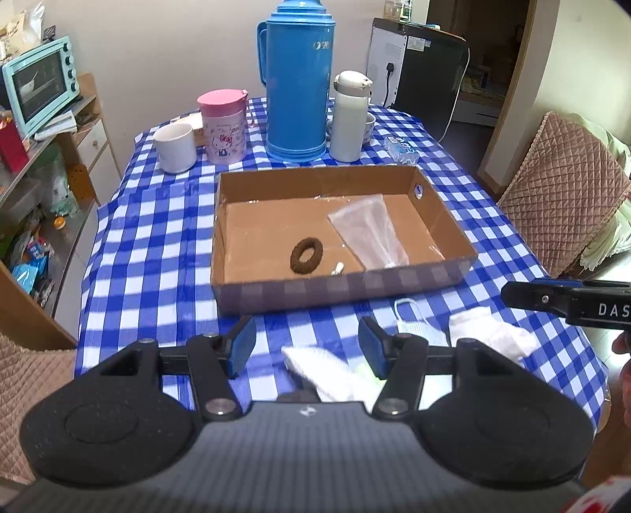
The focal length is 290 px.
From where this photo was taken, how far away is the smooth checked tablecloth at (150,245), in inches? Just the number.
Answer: 16
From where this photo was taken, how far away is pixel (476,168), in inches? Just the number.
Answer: 86
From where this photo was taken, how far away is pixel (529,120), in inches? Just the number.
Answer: 58
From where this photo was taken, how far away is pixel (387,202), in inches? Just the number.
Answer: 20
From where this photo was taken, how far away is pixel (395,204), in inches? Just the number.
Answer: 20
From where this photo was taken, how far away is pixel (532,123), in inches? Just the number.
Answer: 58
